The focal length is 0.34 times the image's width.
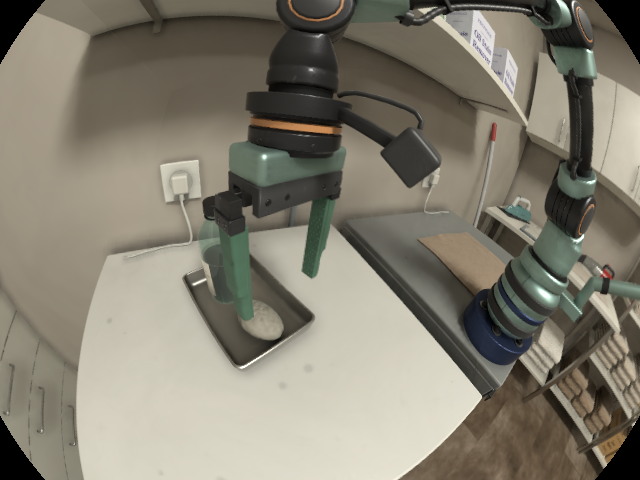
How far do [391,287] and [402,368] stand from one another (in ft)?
0.772

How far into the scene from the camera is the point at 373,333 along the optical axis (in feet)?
1.080

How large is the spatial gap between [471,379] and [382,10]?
1.742 ft

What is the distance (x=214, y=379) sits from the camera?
8.86 inches

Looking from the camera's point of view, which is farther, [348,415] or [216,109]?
[216,109]

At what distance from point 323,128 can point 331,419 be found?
0.986ft

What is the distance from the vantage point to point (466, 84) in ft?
1.324

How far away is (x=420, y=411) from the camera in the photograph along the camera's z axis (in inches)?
8.57

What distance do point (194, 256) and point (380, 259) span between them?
424 mm

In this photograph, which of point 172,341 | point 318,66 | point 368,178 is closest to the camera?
point 318,66

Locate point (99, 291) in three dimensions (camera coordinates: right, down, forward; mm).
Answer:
(-432, 101, 267)

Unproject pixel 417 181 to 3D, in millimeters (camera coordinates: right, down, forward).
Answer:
(47, -28, 96)

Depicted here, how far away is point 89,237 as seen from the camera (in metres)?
0.315

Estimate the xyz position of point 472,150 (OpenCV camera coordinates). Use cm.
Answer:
(69.2, -40.6, 77.4)

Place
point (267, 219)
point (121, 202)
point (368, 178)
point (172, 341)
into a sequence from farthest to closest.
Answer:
1. point (368, 178)
2. point (267, 219)
3. point (121, 202)
4. point (172, 341)

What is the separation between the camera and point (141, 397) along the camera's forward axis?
16.6 centimetres

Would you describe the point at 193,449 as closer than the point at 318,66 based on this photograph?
No

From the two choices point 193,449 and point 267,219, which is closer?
point 193,449

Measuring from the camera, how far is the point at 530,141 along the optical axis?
103.2cm

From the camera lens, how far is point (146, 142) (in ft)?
0.990

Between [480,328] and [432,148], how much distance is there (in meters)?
0.379

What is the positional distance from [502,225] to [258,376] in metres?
1.988

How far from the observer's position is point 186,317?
29.2 centimetres
